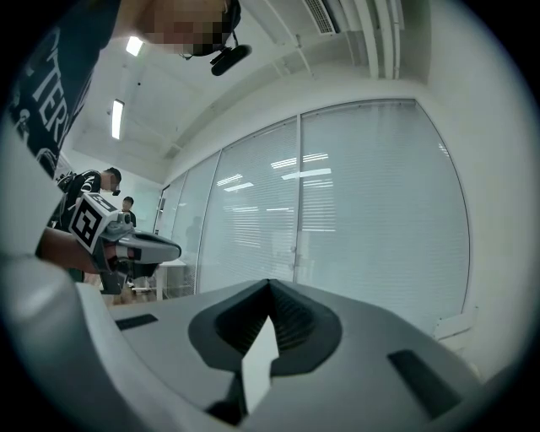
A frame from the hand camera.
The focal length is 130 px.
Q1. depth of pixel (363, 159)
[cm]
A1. About 71 cm

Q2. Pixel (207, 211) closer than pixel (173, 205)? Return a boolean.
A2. True

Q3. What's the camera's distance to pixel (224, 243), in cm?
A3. About 113 cm

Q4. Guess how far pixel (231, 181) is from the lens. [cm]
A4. About 129 cm

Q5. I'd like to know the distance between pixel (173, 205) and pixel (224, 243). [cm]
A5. About 172 cm

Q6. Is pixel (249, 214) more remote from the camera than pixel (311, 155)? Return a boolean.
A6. True

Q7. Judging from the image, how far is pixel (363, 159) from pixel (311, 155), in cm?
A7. About 37 cm

